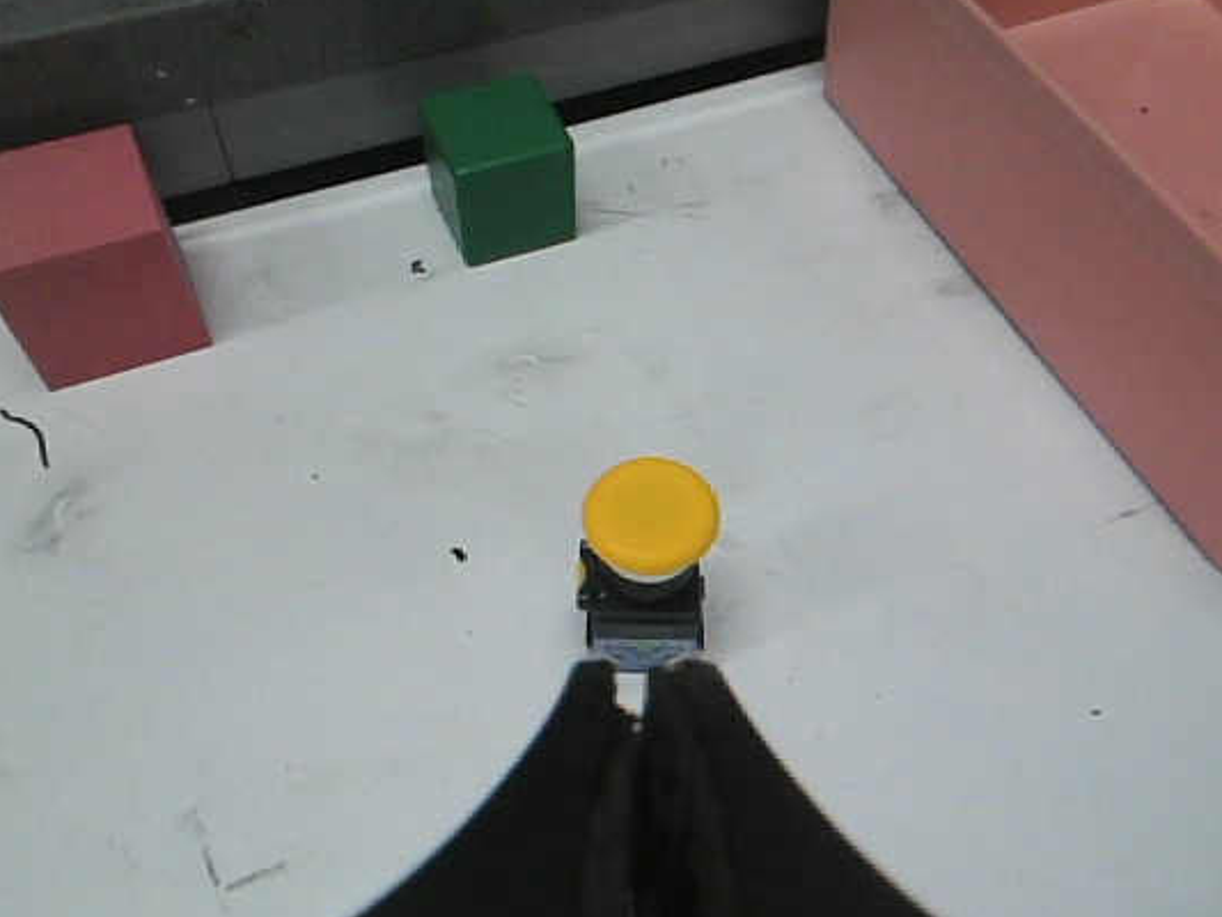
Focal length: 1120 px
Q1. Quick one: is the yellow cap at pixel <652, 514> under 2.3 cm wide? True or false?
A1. False.

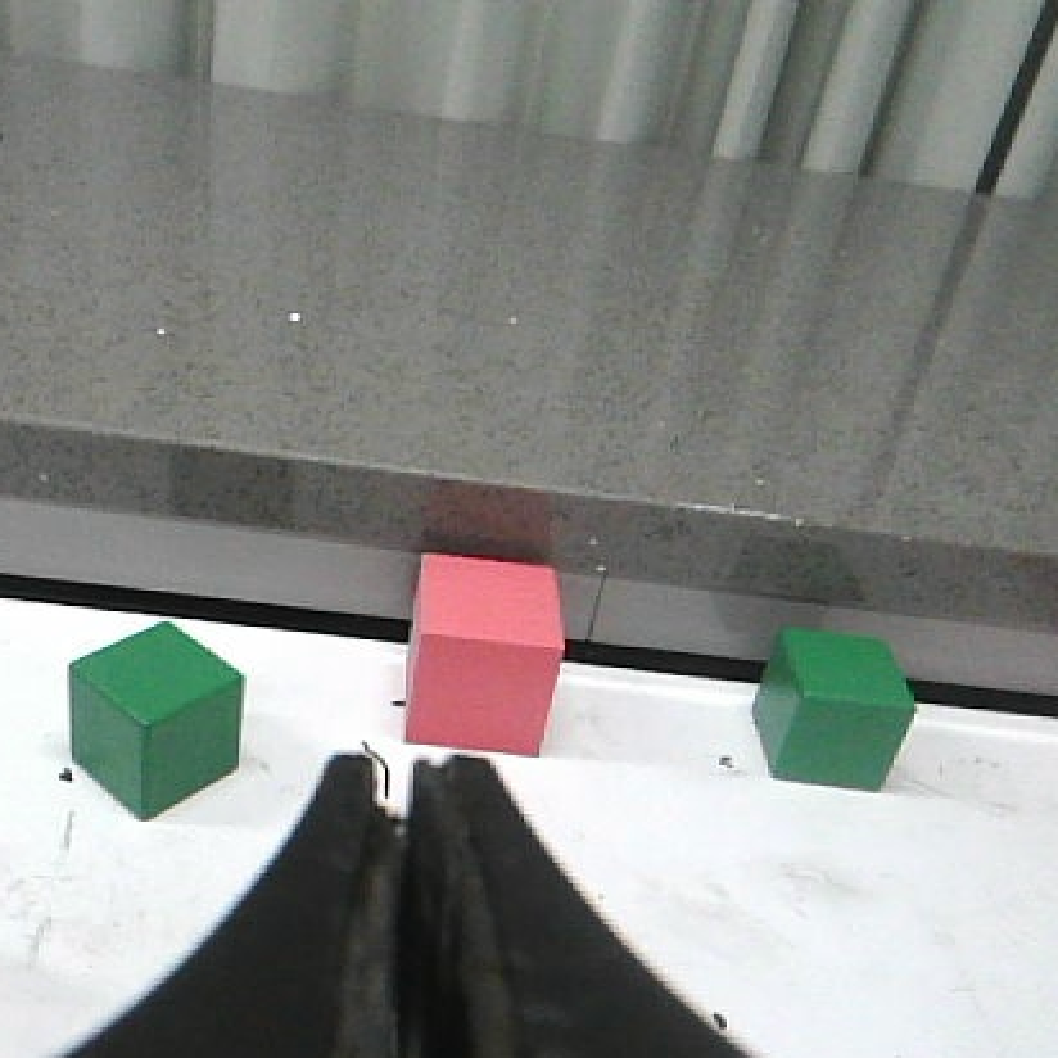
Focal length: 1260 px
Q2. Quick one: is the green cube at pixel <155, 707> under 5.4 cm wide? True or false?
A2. False.

